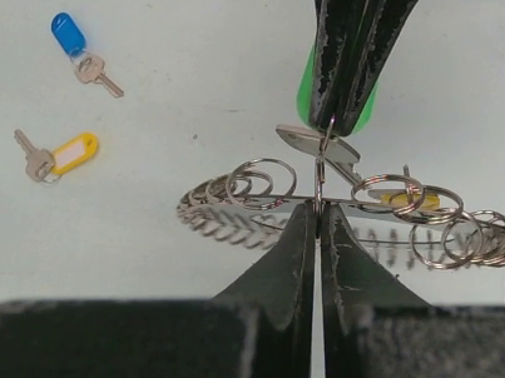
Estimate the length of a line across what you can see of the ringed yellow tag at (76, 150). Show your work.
Real size ≈ 4.2 cm
Edge pixels: (53, 165), (96, 139)
Size in the image = sqrt((96 - 53)^2 + (165 - 139)^2) = 50 px
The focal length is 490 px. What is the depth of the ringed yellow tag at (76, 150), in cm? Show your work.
Depth = focal length * real size / size in the image = 490 * 4.2 / 50 = 41.2 cm
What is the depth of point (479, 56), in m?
0.378
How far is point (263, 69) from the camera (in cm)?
39.8
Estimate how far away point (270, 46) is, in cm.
40.3
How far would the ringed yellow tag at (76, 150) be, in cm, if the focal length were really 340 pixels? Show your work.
Depth = focal length * real size / size in the image = 340 * 4.2 / 50 = 28.6 cm
